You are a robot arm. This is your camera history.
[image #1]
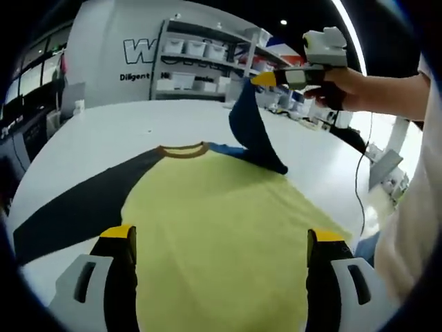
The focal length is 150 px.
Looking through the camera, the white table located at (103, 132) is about 367 mm away.
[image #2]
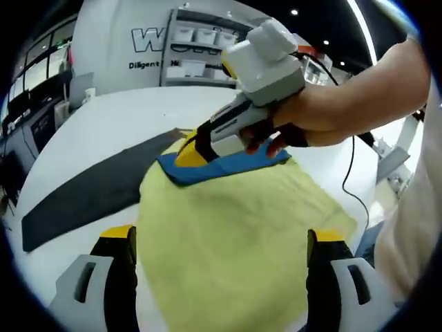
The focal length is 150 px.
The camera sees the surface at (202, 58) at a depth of 2162 mm.
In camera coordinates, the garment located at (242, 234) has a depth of 179 mm.
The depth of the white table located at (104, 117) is 377 mm.
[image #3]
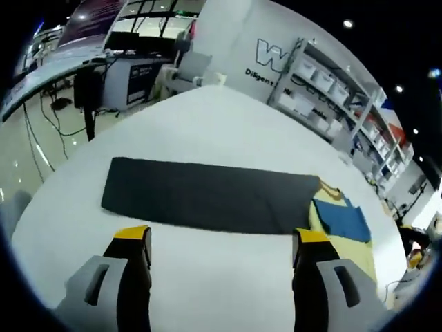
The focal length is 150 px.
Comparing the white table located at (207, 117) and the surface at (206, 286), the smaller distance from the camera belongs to the surface at (206, 286).
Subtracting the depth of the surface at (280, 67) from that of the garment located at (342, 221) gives -1743 mm.
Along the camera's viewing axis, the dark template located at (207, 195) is 195 mm out.
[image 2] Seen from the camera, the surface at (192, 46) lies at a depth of 1921 mm.
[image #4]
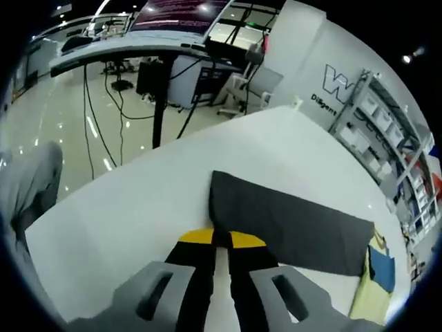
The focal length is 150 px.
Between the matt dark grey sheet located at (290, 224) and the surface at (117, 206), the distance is 214 mm.
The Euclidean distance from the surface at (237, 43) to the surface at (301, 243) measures 3805 mm.
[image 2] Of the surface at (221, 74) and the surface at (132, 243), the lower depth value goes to the surface at (132, 243).
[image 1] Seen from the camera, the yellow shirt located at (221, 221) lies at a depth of 211 mm.
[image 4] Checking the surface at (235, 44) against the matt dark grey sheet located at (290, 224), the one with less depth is the matt dark grey sheet located at (290, 224).
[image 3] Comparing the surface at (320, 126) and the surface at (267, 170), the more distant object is the surface at (320, 126).
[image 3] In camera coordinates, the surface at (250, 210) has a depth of 201 mm.
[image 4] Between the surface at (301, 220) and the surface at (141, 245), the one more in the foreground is the surface at (141, 245).
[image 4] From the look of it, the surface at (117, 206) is 119 mm from the camera.
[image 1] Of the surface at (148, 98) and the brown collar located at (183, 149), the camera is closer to the brown collar located at (183, 149).
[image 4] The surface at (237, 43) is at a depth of 2548 mm.
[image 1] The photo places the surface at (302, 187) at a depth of 331 mm.
